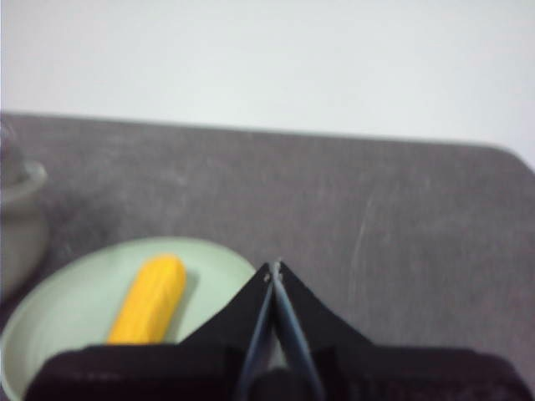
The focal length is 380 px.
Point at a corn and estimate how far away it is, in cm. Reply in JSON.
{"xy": [150, 298], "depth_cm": 30.0}
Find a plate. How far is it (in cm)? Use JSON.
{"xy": [74, 309], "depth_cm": 33.3}
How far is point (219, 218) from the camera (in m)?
0.48
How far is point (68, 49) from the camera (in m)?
0.78
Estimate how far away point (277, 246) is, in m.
0.43
